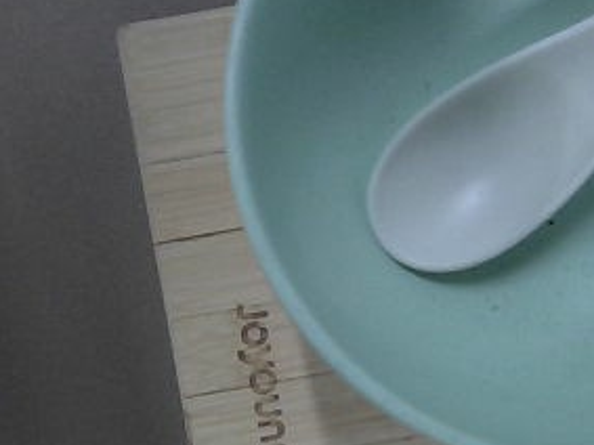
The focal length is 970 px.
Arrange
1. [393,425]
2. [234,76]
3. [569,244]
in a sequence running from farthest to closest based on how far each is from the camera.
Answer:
[393,425] > [569,244] > [234,76]

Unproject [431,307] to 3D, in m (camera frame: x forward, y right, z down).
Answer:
(0.214, 0.030, 0.019)

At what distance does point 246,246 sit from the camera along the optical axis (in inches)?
10.95

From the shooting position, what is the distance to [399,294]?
0.695ft

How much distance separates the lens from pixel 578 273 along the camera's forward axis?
0.22 m

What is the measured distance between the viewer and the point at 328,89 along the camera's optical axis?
0.683 feet

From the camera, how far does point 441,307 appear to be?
0.21 metres

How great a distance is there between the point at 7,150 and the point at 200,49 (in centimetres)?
6.5

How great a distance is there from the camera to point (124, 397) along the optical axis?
286 mm

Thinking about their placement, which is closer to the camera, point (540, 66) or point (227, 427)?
point (540, 66)

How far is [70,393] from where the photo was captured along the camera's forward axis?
0.941ft

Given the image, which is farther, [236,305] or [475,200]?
[236,305]

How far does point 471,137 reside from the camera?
214 mm

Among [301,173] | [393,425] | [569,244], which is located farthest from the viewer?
[393,425]

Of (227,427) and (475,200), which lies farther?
(227,427)

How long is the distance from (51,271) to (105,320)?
2.2 cm

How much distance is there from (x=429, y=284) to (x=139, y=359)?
10.7cm

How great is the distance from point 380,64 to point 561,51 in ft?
0.13

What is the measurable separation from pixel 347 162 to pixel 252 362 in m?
0.08

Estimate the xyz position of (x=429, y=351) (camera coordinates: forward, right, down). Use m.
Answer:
(0.202, 0.028, 0.027)

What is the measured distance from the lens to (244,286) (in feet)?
0.91

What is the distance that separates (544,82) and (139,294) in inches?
5.42

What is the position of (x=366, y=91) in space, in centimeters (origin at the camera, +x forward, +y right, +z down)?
(21.8, 1.5, -2.9)
